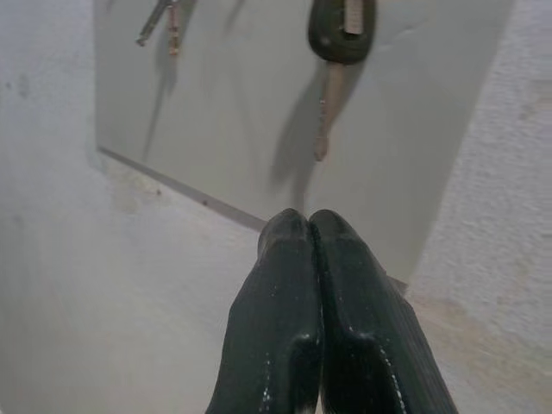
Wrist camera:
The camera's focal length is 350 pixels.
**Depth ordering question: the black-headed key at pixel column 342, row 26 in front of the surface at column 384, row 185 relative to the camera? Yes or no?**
Yes

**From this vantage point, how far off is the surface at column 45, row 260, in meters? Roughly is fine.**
Its depth is about 0.48 m.

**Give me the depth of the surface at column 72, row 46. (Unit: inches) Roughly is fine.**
Depth: 12 in.

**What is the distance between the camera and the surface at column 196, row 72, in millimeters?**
Approximately 233 mm.

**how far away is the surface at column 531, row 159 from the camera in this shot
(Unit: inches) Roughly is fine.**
The depth is 6 in.

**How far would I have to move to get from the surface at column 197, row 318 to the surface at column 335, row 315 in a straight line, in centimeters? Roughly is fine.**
~27 cm

